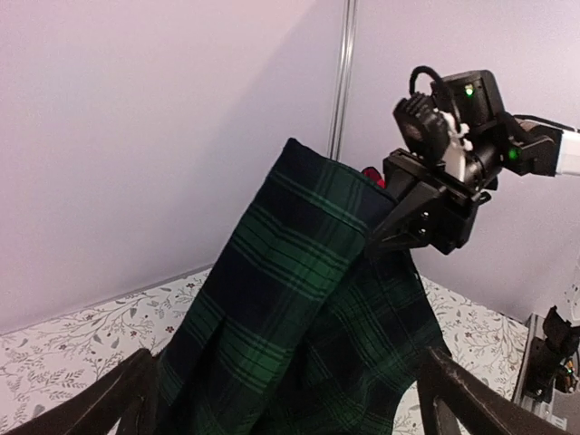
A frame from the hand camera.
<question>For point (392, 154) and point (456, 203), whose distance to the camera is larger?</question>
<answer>Point (392, 154)</answer>
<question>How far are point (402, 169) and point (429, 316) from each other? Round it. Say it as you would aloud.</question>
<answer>Sixteen centimetres</answer>
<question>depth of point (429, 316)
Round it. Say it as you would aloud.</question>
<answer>Twenty-nine centimetres</answer>
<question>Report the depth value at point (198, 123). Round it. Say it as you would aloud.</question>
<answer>Sixty-one centimetres</answer>
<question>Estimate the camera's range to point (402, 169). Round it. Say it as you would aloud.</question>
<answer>Twenty-seven centimetres</answer>
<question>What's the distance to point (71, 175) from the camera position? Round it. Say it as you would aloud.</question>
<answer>Forty-six centimetres</answer>
